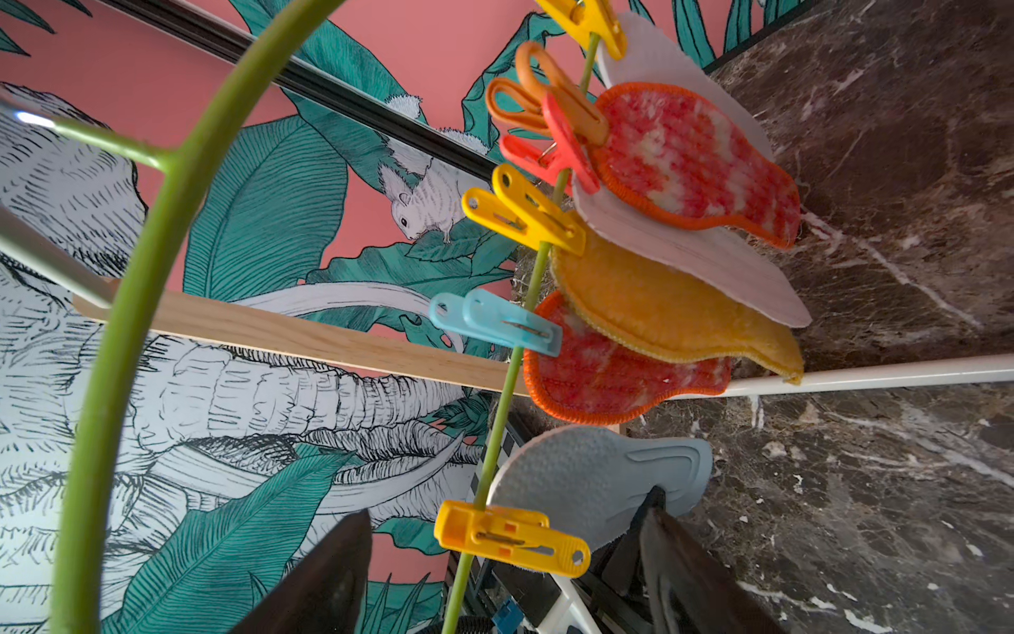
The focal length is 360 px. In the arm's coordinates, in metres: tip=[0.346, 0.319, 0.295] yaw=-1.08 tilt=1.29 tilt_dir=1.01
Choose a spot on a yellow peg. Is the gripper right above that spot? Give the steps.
Yellow peg: pixel (508, 535)
Spot straight below the gripper: (901, 544)
Error right in the picture: about -0.029 m
Error up in the picture: about -0.001 m
Picture right, in the arm's axes = (cos(yaw), sin(yaw)) = (cos(-1.08), sin(-1.08)) = (0.471, -0.882)
Picture up, in the arm's axes = (-sin(yaw), cos(yaw)) = (0.882, 0.471)
Move = error right * picture right + error up * picture up = -0.029 * (0.471, -0.882) + (-0.001) * (0.882, 0.471) = (-0.015, 0.025) m
New position = tip + move = (0.346, 0.319) + (-0.015, 0.025) = (0.331, 0.344) m
Length of the move = sqrt((-0.015)^2 + 0.025^2) = 0.029 m
Lined up (within 0.02 m)? 0.029 >= 0.02, so no
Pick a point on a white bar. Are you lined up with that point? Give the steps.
White bar: pixel (758, 388)
Spot straight below the gripper: (901, 544)
Error right in the picture: about -0.035 m
Error up in the picture: about 0.099 m
Picture right, in the arm's axes = (cos(yaw), sin(yaw)) = (cos(-1.08), sin(-1.08)) = (0.471, -0.882)
Picture up, in the arm's axes = (-sin(yaw), cos(yaw)) = (0.882, 0.471)
Move = error right * picture right + error up * picture up = -0.035 * (0.471, -0.882) + 0.099 * (0.882, 0.471) = (0.071, 0.077) m
New position = tip + move = (0.346, 0.319) + (0.071, 0.077) = (0.417, 0.396) m
Length of the move = sqrt(0.071^2 + 0.077^2) = 0.105 m
Lined up (within 0.02 m)? 0.105 >= 0.02, so no
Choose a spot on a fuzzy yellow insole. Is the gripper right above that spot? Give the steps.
Fuzzy yellow insole: pixel (642, 302)
Spot straight below the gripper: (901, 544)
Error right in the picture: about 0.002 m
Error up in the picture: about 0.092 m
Picture right, in the arm's axes = (cos(yaw), sin(yaw)) = (cos(-1.08), sin(-1.08)) = (0.471, -0.882)
Picture up, in the arm's axes = (-sin(yaw), cos(yaw)) = (0.882, 0.471)
Move = error right * picture right + error up * picture up = 0.002 * (0.471, -0.882) + 0.092 * (0.882, 0.471) = (0.082, 0.042) m
New position = tip + move = (0.346, 0.319) + (0.082, 0.042) = (0.428, 0.361) m
Length of the move = sqrt(0.082^2 + 0.042^2) = 0.092 m
Lined up (within 0.02 m)? 0.092 >= 0.02, so no
